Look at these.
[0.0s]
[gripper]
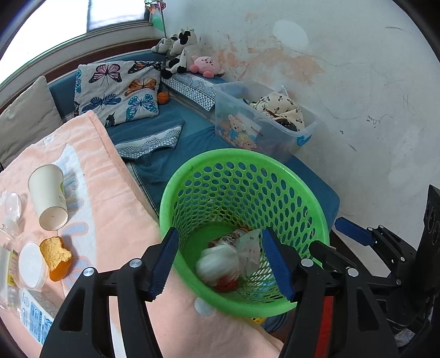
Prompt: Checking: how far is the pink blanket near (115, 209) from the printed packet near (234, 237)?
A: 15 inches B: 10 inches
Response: B

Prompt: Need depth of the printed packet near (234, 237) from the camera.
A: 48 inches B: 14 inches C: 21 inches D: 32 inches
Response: B

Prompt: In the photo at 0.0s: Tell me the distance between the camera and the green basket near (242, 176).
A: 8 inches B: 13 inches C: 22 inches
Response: B

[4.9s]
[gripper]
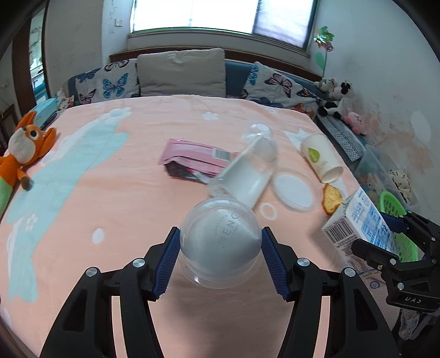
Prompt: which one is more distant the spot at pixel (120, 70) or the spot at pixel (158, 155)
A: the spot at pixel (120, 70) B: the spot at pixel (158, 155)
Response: A

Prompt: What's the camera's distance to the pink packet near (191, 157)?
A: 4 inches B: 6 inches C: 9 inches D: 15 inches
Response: C

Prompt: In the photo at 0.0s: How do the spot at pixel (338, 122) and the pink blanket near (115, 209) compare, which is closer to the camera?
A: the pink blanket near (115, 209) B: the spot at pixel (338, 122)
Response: A

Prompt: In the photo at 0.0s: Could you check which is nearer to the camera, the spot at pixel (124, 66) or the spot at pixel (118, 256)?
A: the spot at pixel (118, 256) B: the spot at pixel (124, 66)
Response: A

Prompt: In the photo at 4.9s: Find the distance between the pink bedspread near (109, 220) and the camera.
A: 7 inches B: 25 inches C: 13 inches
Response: A

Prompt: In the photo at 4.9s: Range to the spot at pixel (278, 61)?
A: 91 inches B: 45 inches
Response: B

